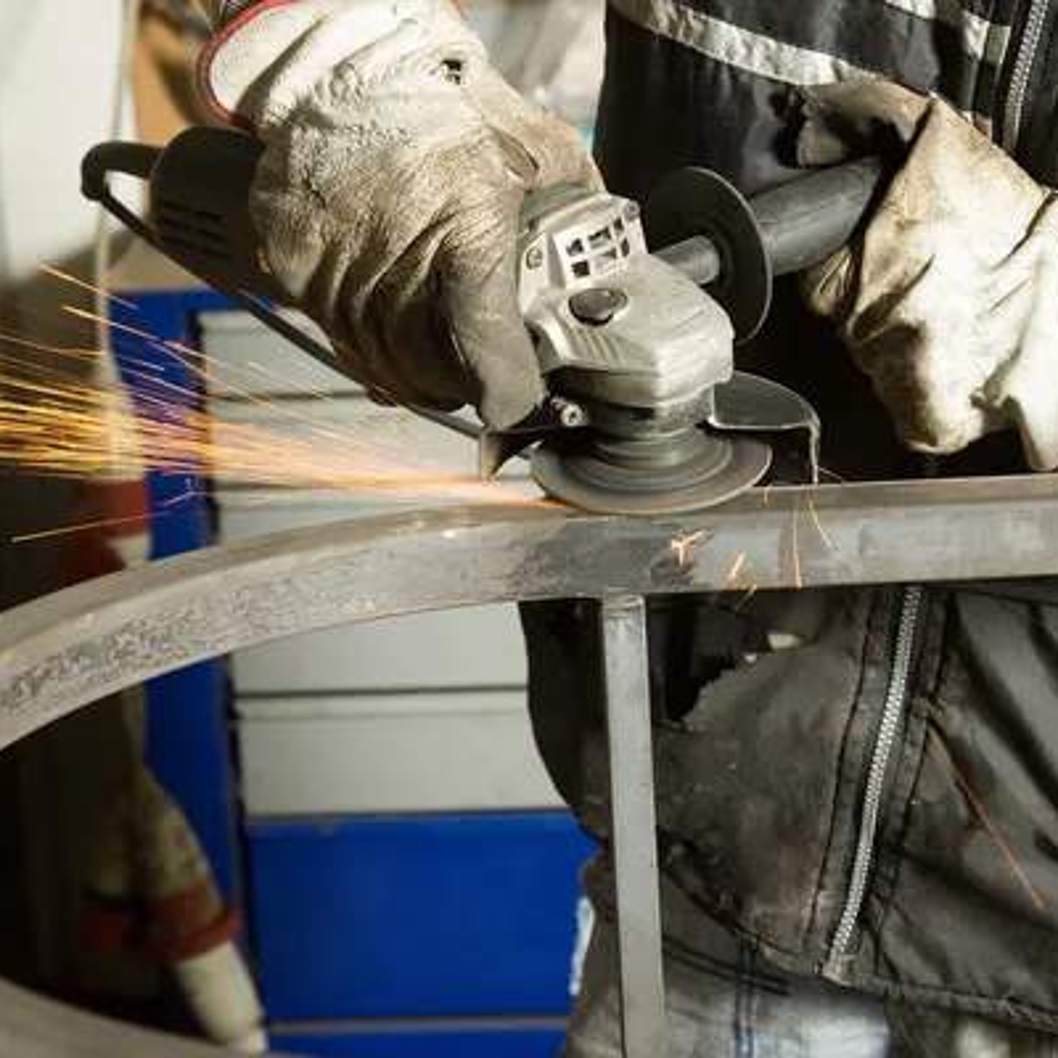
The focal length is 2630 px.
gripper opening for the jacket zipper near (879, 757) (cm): 1
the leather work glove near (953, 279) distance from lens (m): 1.20
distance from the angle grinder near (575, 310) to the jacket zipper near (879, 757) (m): 0.28
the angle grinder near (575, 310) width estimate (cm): 13
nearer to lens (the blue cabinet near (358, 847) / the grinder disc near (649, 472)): grinder disc
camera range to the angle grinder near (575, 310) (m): 1.14
